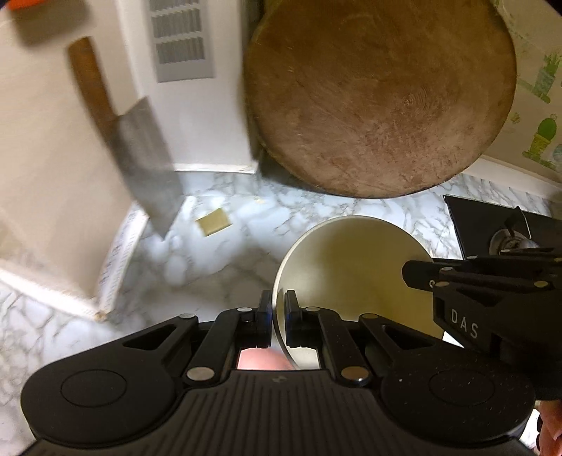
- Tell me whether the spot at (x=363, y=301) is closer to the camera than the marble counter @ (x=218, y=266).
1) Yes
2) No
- 1)
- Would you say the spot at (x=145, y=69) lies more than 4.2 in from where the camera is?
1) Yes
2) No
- 1)
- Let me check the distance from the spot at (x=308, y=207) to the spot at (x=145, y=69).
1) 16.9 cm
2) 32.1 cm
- 2)
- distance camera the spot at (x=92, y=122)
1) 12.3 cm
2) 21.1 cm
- 2)
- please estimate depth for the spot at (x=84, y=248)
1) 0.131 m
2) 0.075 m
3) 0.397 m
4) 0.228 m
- 4)
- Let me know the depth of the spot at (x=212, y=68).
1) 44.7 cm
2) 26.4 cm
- 2)
